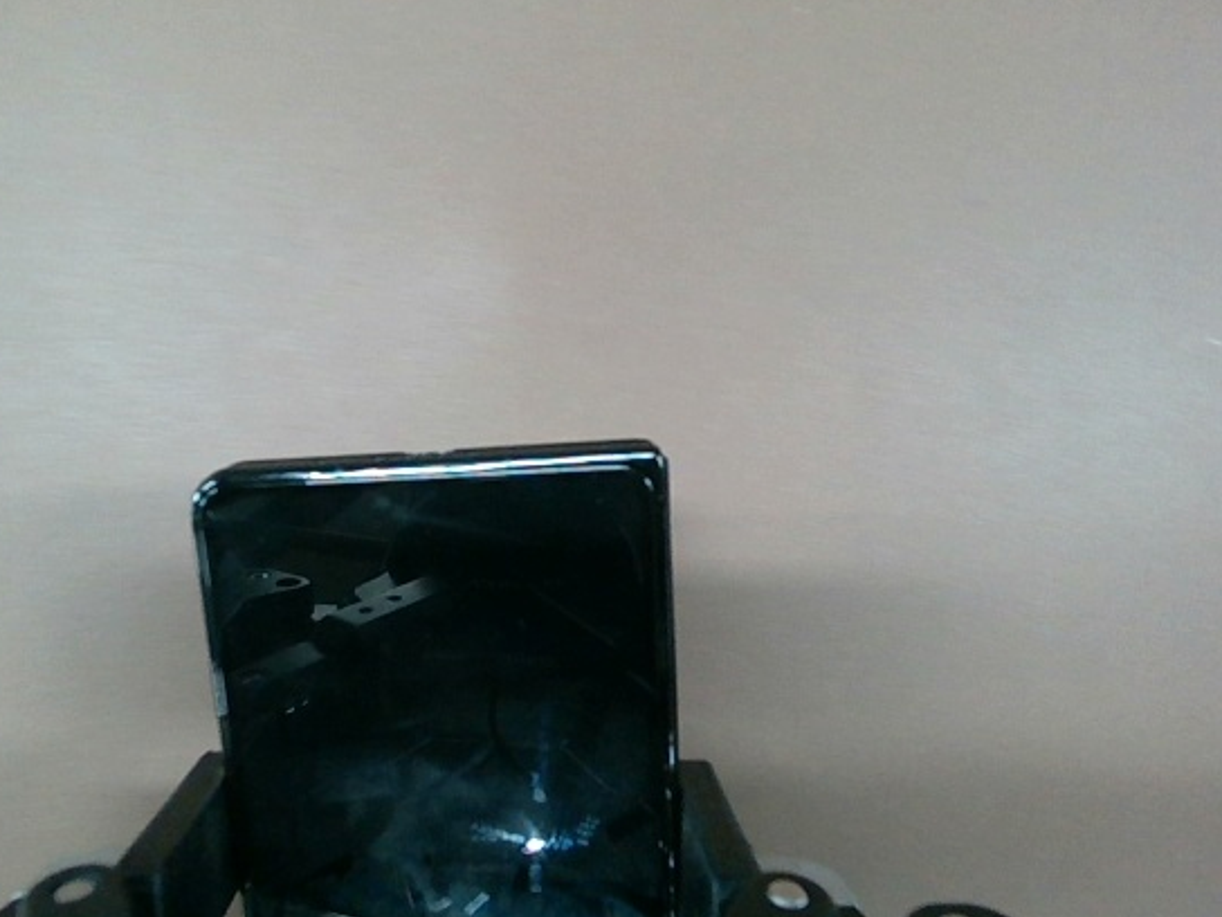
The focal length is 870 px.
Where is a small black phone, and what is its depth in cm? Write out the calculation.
Position in the image: (443, 652)
Edges: (224, 730), (675, 712)
Span in the image = √((675 - 224)² + (730 - 712)²) = 451 px
Actual span ≈ 7.0 cm
Distance from the camera = focal length · actual span / span in the image = 870 · 7.0 / 451 = 13.5 cm
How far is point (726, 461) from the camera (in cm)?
20.3
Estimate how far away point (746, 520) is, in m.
0.203
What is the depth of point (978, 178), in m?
0.211
